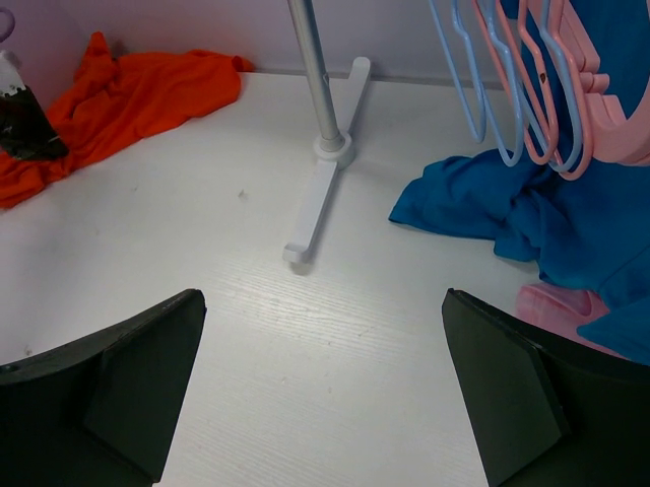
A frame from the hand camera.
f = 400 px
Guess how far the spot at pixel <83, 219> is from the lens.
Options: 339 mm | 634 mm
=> 634 mm
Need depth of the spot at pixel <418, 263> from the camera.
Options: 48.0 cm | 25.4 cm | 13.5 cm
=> 48.0 cm
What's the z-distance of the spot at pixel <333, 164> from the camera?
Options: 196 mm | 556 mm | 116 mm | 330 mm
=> 556 mm
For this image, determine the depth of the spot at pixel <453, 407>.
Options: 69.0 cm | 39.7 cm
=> 39.7 cm
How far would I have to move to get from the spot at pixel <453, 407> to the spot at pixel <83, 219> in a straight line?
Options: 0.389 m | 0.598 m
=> 0.598 m
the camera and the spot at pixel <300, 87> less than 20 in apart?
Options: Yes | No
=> No
